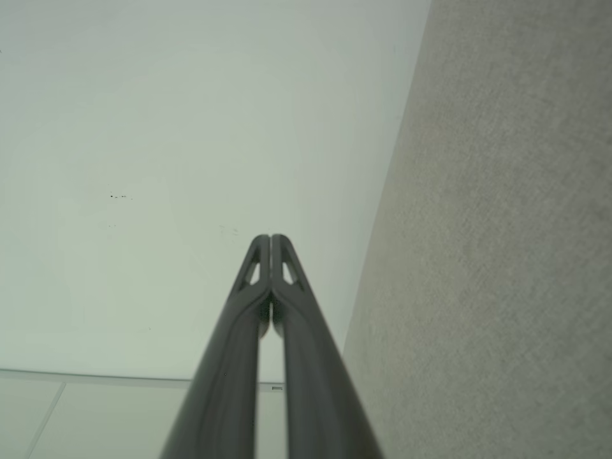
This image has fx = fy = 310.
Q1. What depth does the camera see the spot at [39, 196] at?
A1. Estimated at 0.605 meters.

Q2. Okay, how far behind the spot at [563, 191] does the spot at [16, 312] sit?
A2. That's about 0.655 meters.

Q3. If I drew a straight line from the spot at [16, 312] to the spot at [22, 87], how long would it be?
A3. Around 0.700 meters.

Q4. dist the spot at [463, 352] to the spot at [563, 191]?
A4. The distance is about 0.128 meters.

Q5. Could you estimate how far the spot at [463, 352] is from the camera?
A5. The depth is 0.231 meters.

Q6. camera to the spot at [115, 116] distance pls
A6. Roughly 0.526 meters.

